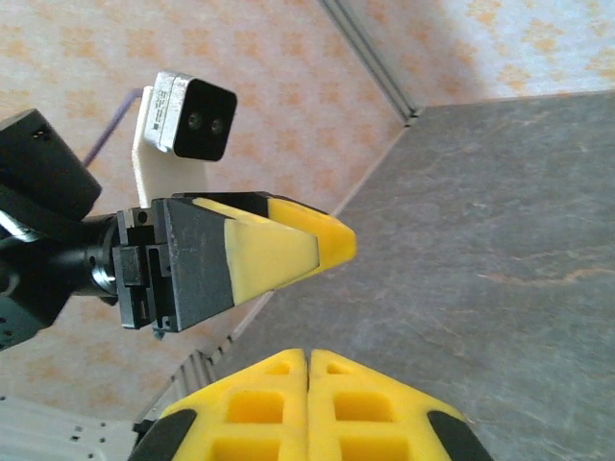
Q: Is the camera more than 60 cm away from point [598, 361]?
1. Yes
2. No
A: 2.
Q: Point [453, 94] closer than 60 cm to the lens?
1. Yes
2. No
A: 2.
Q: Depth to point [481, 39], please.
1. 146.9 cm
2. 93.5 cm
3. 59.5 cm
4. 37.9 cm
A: 3.
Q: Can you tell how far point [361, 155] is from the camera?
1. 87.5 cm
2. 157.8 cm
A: 1.
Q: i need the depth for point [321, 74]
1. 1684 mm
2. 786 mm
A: 2.
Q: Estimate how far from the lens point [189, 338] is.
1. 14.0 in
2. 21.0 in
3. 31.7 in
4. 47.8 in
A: 3.
